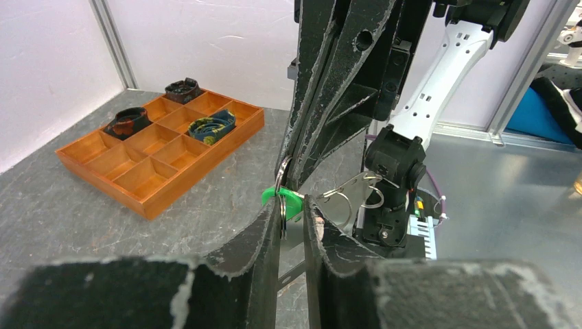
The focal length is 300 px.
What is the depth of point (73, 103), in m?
0.744
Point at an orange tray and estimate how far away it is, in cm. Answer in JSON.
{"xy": [144, 168], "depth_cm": 56.7}
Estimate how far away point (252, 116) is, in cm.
67.3
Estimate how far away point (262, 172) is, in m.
0.605
